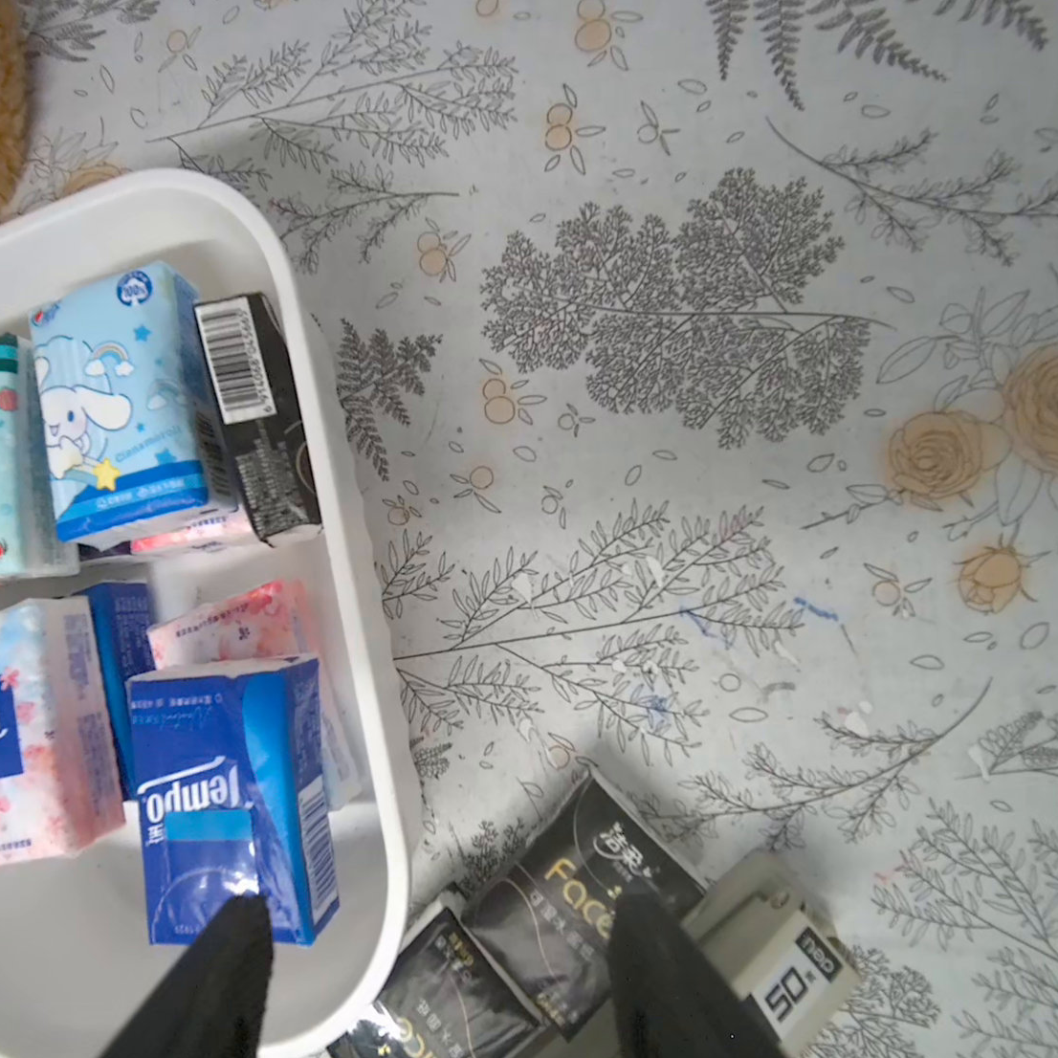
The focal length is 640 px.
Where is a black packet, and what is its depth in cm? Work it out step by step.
Position in the image: (540, 919)
Edge pixels: (512, 979), (649, 831)
Size in the image = sqrt((649 - 512)^2 + (979 - 831)^2) = 202 px
Physical size ≈ 6.2 cm
Depth = focal length * physical size / size in the image = 640 * 6.2 / 202 = 19.6 cm
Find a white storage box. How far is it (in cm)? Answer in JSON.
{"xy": [37, 956], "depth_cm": 21.6}
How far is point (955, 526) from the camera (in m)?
0.204
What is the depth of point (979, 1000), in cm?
19.6
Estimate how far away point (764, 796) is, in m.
0.212
